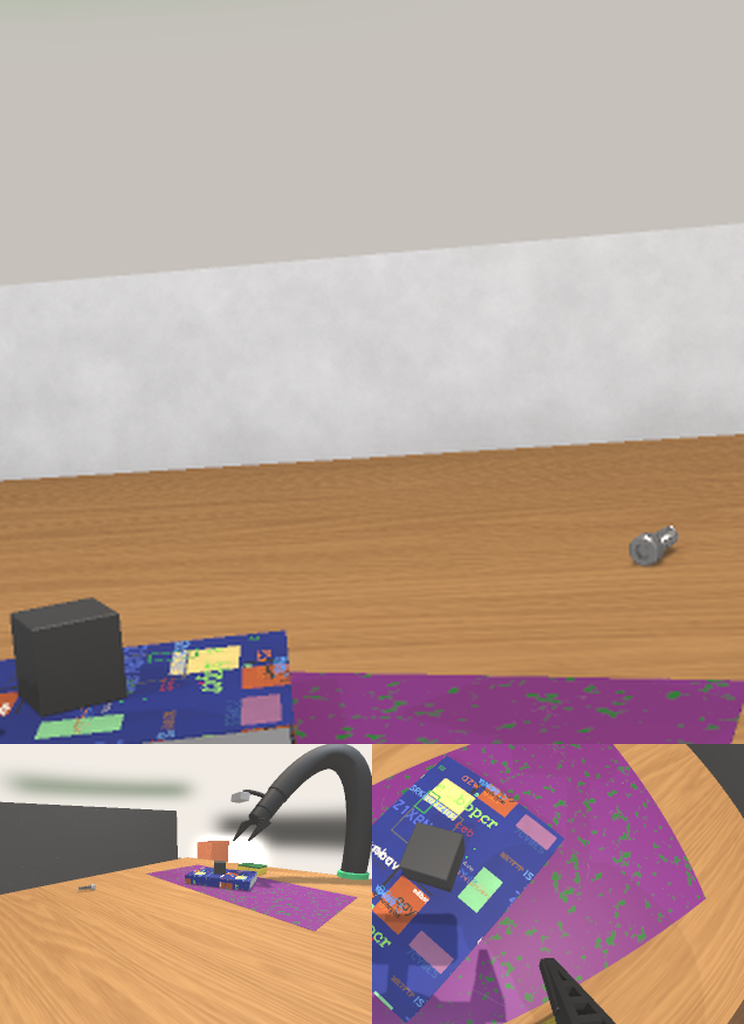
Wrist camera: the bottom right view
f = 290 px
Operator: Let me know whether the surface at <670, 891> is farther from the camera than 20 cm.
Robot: Yes
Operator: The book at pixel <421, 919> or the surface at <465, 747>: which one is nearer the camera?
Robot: book at pixel <421, 919>
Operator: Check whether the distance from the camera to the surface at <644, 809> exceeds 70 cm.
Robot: No
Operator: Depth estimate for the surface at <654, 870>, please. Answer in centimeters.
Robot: 31.0
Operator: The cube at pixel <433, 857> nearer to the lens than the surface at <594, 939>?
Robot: Yes
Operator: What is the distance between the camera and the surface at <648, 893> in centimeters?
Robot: 30.0
